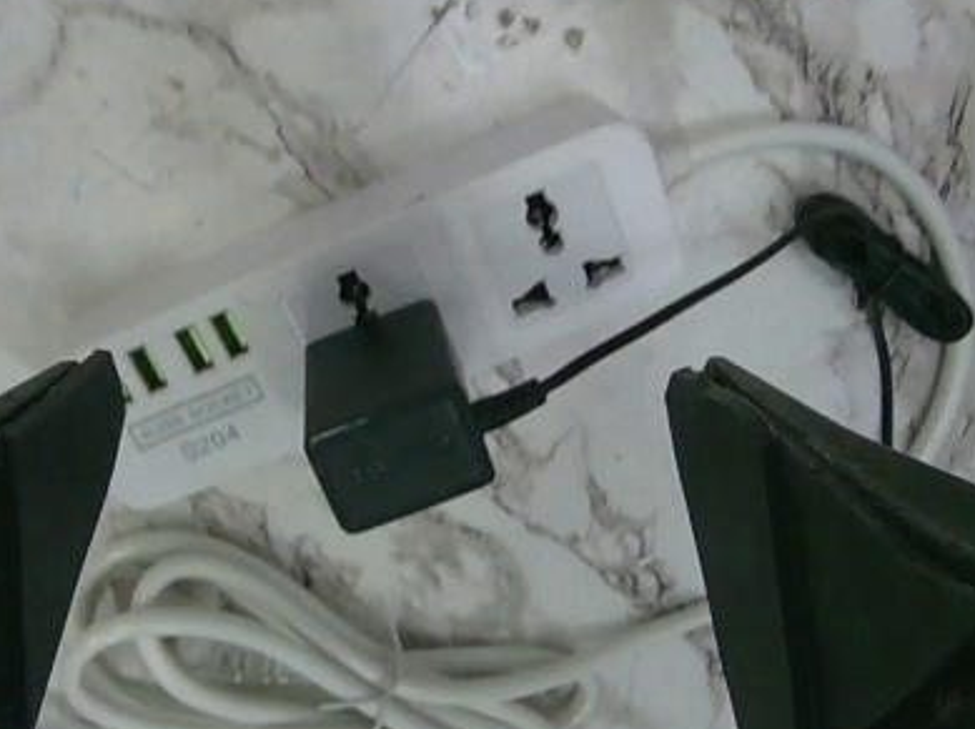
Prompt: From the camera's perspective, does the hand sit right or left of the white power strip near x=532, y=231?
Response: left

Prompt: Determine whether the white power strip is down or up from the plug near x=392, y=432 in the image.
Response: up

